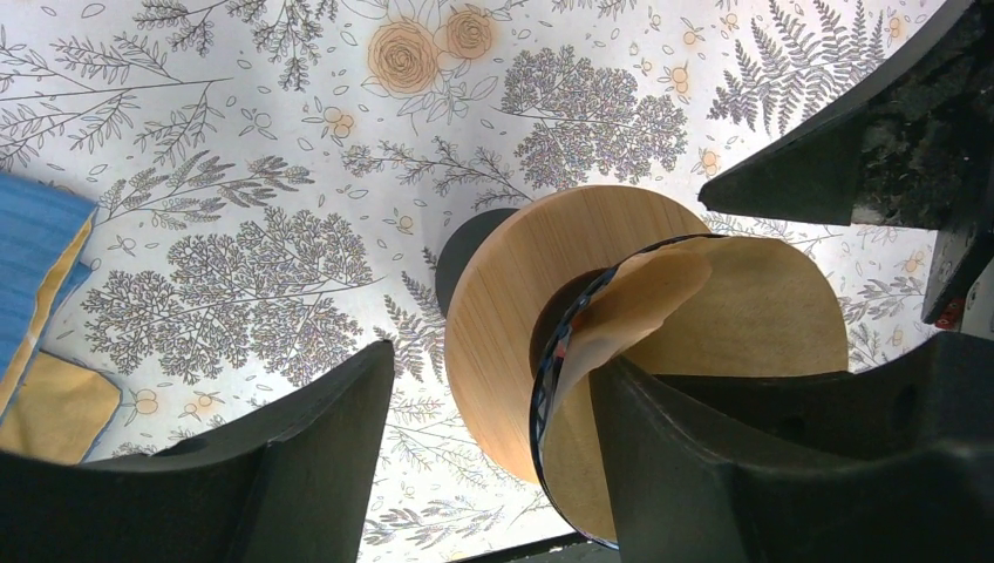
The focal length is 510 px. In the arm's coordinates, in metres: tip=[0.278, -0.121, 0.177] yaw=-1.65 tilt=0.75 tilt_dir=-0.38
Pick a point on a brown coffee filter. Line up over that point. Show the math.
Brown coffee filter: at (719, 305)
Going straight down, the gripper lands at: (472, 328)
Error right in the image ≈ 0.062 m
Error up in the image ≈ 0.014 m
Image right, in the arm's axes = (cos(yaw), sin(yaw)) = (cos(-1.65), sin(-1.65)) = (-0.079, -0.997)
Image up, in the arm's axes = (-sin(yaw), cos(yaw)) = (0.997, -0.079)
Move = error right × image right + error up × image up = 0.062 × (-0.079, -0.997) + 0.014 × (0.997, -0.079) = (0.009, -0.063) m
Goal = tip + move = (0.278, -0.121) + (0.009, -0.063) = (0.287, -0.184) m
Length of the move = √(0.009² + (-0.063)²) = 0.064 m
Lined up already (within 0.02 m)? 0.064 ≥ 0.02, so no
